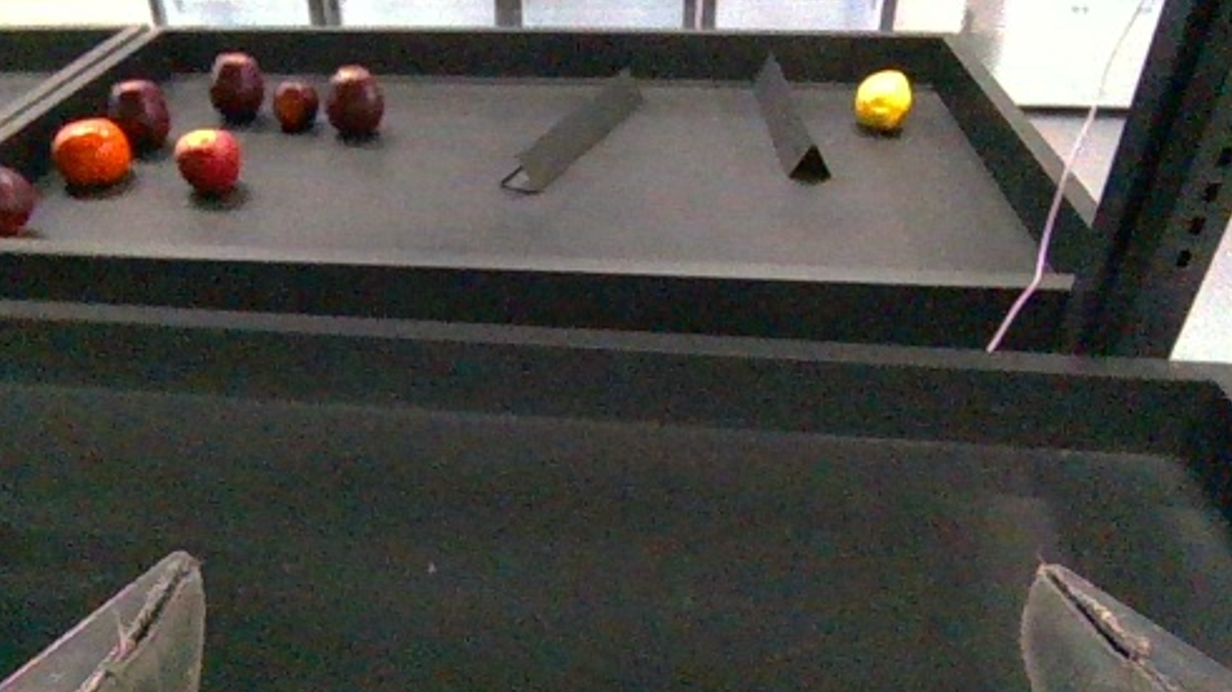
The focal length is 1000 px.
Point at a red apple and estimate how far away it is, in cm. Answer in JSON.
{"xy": [207, 161], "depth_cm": 108.0}
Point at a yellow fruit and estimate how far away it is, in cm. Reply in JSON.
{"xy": [881, 99], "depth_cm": 120.5}
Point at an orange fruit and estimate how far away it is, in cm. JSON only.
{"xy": [94, 156], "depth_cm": 111.1}
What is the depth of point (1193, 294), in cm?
68.7
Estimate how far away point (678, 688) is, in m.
0.563
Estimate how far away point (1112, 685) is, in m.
0.085
